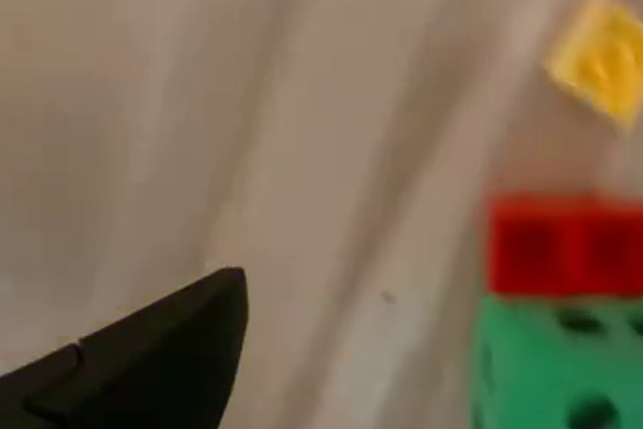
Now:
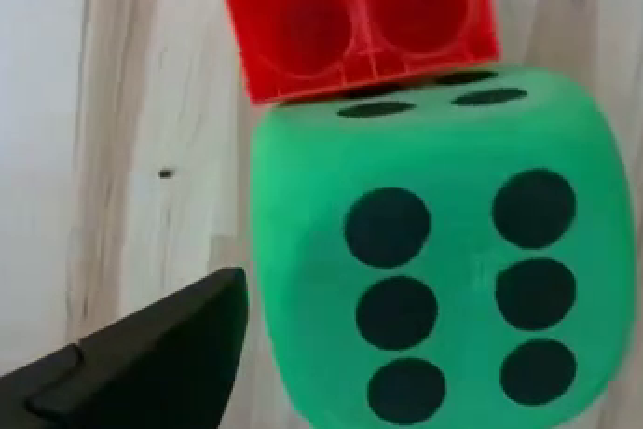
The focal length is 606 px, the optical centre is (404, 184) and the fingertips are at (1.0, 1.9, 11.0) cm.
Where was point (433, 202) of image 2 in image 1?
[619, 403]
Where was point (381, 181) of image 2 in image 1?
[587, 383]
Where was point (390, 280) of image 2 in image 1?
out of view
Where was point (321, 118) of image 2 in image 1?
[544, 321]
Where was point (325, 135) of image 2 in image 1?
[549, 337]
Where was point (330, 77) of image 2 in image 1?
[546, 287]
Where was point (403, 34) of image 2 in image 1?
[597, 269]
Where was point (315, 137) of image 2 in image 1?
[542, 336]
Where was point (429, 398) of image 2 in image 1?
out of view
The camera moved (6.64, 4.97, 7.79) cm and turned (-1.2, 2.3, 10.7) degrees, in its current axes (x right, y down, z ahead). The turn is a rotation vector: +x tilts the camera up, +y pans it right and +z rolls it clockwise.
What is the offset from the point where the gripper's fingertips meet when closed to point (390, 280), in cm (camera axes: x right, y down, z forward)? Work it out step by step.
Same point in image 1: out of view, so can't triangulate
Estimated depth ≈ 10.8 cm
Right of the camera = (x - centre x) · depth / focal length = (390 - 404) · 10.8 / 606 = -0.2 cm
Down from the camera = (y - centre y) · depth / focal length = (280 - 184) · 10.8 / 606 = 1.7 cm
Offset = (right, down, depth) - fingertips = (-0.2, 1.7, 10.8) - (1.0, 1.9, 11.0) = (-1.2, -0.2, -0.2) cm
Between the fingers? yes
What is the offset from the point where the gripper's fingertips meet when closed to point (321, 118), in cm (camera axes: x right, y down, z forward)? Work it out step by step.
Same point in image 1: (544, 321)
Lens distortion: small
With the camera's turn undone = (544, 321) rotated by (1.2, -2.3, -10.7) degrees = (540, 281)
Shift in x = 540 - 321 = 219 px
Pixels from centre = 540 - 404 = 136 px
Depth = (focal length · move right - pixels from centre · move ahead) / shift = (606 · 6.64 - 136 · 7.79) / 219 = (4023.84 - 1059.44) / 219 = 2964.4 / 219 = 13.5 cm
Right of the camera = (x - centre x) · depth / focal length = (321 - 404) · 13.5 / 606 = -1.8 cm
Down from the camera = (y - centre y) · depth / focal length = (118 - 184) · 13.5 / 606 = -1.5 cm
Offset = (right, down, depth) - fingertips = (-1.8, -1.5, 13.5) - (1.0, 1.9, 11.0) = (-2.8, -3.4, 2.5) cm
Between the fingers? no
